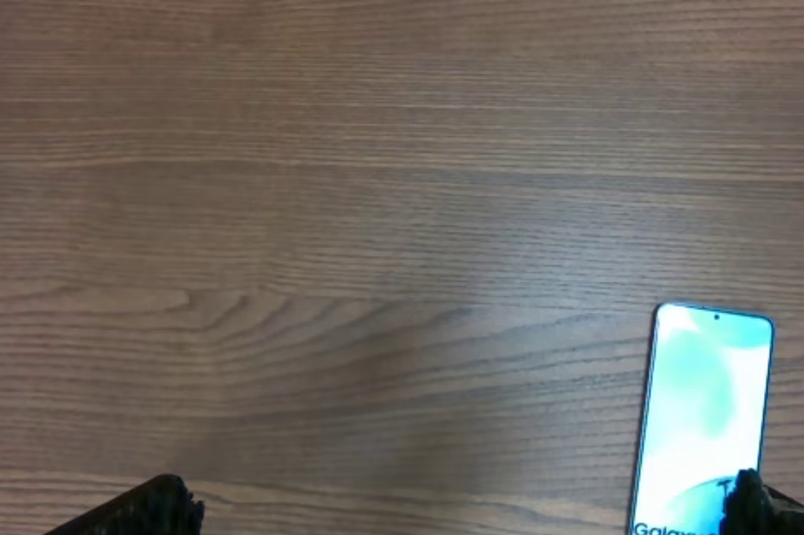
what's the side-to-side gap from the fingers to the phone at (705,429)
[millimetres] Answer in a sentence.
Lining my fingers up with the phone at (705,429) takes a sideways move of 150 millimetres right.
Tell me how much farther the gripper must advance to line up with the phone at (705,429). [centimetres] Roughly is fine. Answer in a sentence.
Looking down the gripper's axis, the fingertips are behind the phone at (705,429) by 21 centimetres.
